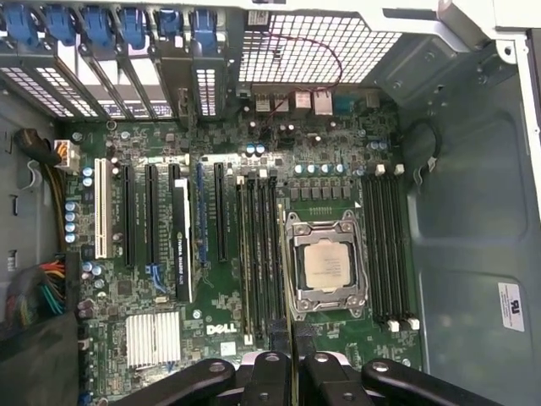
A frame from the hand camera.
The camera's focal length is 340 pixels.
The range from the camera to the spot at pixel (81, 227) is 29 cm.
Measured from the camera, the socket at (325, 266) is 31 cm away.
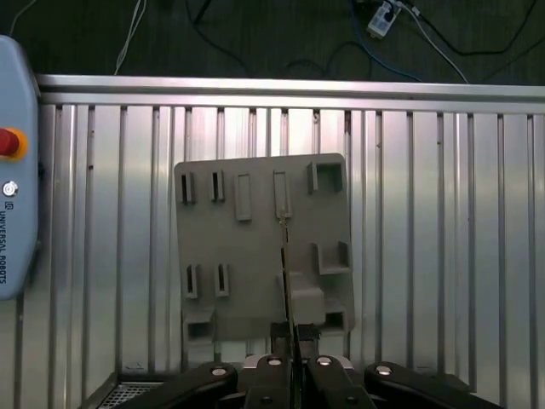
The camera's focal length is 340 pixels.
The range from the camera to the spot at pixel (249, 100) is 42 cm.
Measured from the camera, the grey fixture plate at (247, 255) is 41 cm away.
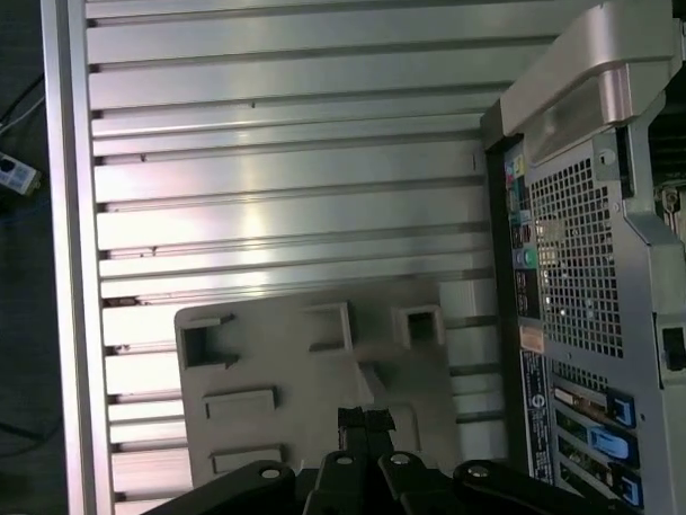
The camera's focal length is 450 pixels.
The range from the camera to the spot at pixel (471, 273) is 38 cm.
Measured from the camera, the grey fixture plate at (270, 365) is 36 cm away.
